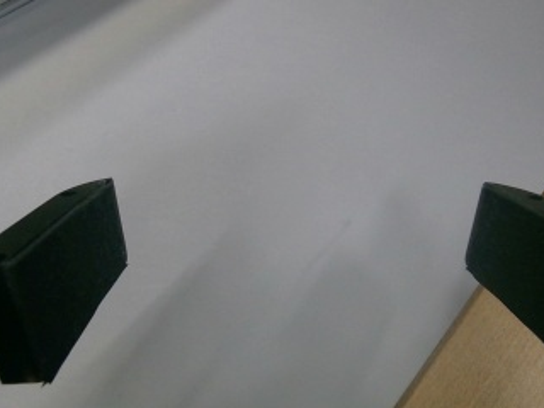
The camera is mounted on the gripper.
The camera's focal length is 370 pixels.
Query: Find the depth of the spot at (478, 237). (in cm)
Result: about 9.0 centimeters
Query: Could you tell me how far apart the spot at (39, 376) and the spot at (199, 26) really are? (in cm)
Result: about 17.0 centimeters
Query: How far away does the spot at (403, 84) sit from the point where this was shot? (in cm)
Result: about 16.6 centimeters
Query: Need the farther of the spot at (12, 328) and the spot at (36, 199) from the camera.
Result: the spot at (36, 199)
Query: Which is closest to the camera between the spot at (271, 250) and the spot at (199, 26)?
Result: the spot at (271, 250)
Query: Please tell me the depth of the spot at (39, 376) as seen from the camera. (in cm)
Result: about 6.5 centimeters
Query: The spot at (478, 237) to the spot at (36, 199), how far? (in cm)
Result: about 15.0 centimeters
